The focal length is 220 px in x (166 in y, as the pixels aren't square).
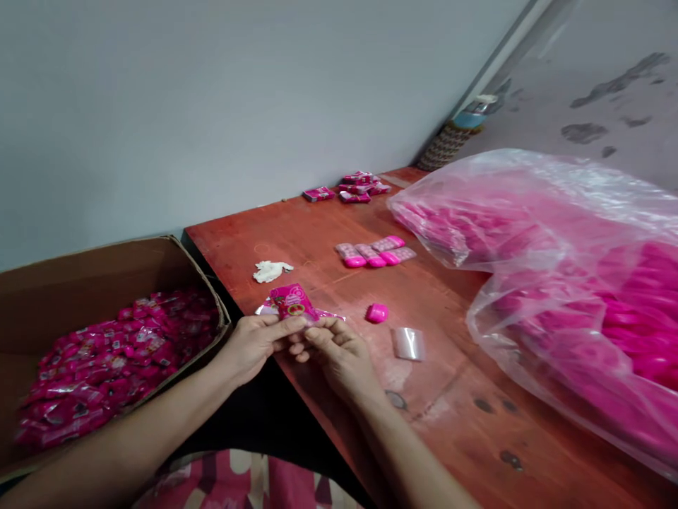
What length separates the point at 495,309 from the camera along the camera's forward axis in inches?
18.06

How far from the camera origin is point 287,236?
1.574ft

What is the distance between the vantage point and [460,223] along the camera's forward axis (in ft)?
1.799

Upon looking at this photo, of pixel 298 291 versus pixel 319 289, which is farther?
pixel 319 289

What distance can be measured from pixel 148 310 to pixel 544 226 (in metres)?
0.850

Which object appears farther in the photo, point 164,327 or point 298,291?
point 164,327

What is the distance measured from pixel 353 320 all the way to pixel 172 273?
493mm

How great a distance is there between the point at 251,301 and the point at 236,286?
4.8cm

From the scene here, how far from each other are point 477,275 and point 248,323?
0.460 meters

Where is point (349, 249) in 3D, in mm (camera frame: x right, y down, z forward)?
(16, -14, 484)

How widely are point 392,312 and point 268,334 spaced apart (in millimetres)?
239

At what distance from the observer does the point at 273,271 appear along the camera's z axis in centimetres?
39.4

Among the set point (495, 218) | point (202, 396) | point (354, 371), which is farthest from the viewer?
point (495, 218)

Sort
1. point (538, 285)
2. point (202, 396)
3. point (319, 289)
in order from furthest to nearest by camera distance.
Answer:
1. point (538, 285)
2. point (319, 289)
3. point (202, 396)

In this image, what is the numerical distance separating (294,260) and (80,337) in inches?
27.04

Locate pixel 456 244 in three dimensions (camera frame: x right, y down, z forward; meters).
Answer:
(0.212, -0.026, 0.524)

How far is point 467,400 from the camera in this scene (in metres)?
0.347

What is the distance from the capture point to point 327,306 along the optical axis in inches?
15.12

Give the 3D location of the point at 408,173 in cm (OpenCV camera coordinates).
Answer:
(21.0, -35.2, 82.9)

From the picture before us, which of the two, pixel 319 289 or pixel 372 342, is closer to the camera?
pixel 372 342

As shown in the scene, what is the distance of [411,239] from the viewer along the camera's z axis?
22.18 inches

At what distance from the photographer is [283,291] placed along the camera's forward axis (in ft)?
0.907

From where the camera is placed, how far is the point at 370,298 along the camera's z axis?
42.1 centimetres
